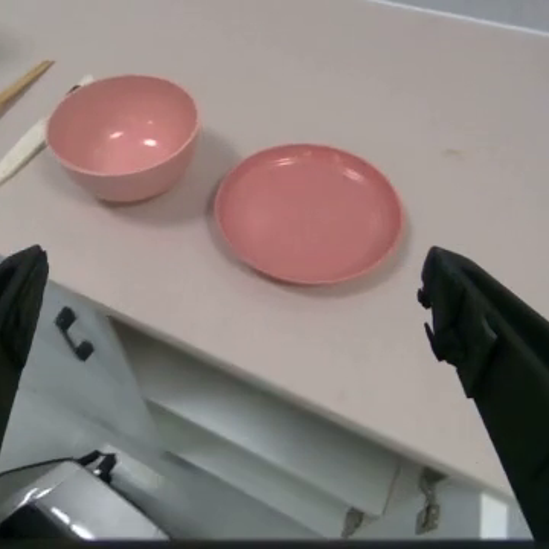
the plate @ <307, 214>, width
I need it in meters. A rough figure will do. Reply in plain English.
The plate @ <307, 214> has a width of 0.17 m.
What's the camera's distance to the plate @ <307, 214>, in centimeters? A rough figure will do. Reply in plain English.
The distance from the camera to the plate @ <307, 214> is 48 cm.
